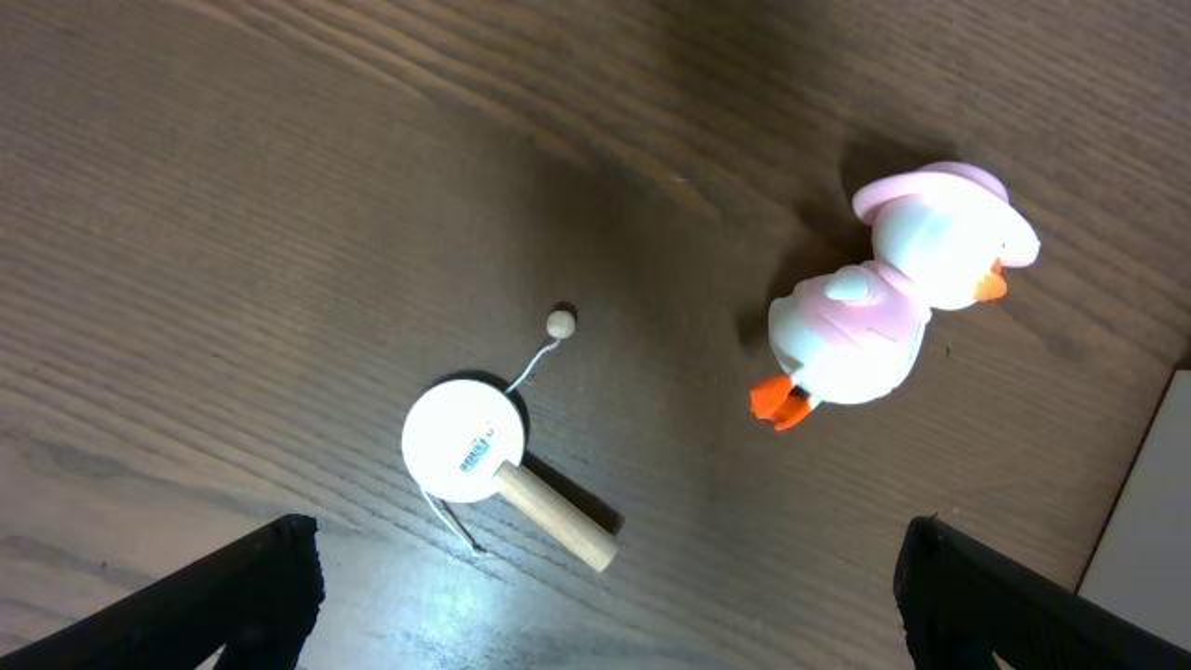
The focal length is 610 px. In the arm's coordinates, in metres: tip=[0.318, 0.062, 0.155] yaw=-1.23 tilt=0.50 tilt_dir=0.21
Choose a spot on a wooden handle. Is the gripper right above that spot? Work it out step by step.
Wooden handle: pixel (535, 499)
Going straight down, the gripper lands at: (569, 429)
Offset right in the image ≈ -0.014 m
Offset up in the image ≈ -0.027 m
Image right, in the arm's axes = (cos(yaw), sin(yaw)) = (cos(-1.23), sin(-1.23)) = (0.334, -0.942)
Image up, in the arm's axes = (-sin(yaw), cos(yaw)) = (0.942, 0.334)
Move = offset right × image right + offset up × image up = -0.014 × (0.334, -0.942) + (-0.027) × (0.942, 0.334) = (-0.030, 0.004) m
Target = tip + move = (0.318, 0.062) + (-0.030, 0.004) = (0.288, 0.066) m
Distance to move = √((-0.030)² + 0.004²) = 0.030 m
Lined up (within 0.02 m)? 0.030 ≥ 0.02, so no
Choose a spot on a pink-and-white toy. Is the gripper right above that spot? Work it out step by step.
Pink-and-white toy: pixel (953, 231)
Going straight down, the gripper lands at: (569, 429)
Offset right in the image ≈ 0.137 m
Offset up in the image ≈ 0.077 m
Image right, in the arm's axes = (cos(yaw), sin(yaw)) = (cos(-1.23), sin(-1.23)) = (0.334, -0.942)
Image up, in the arm's axes = (-sin(yaw), cos(yaw)) = (0.942, 0.334)
Move = offset right × image right + offset up × image up = 0.137 × (0.334, -0.942) + 0.077 × (0.942, 0.334) = (0.118, -0.103) m
Target = tip + move = (0.318, 0.062) + (0.118, -0.103) = (0.436, -0.041) m
Distance to move = √(0.118² + (-0.103)²) = 0.157 m
Lined up (within 0.02 m)? 0.157 ≥ 0.02, so no
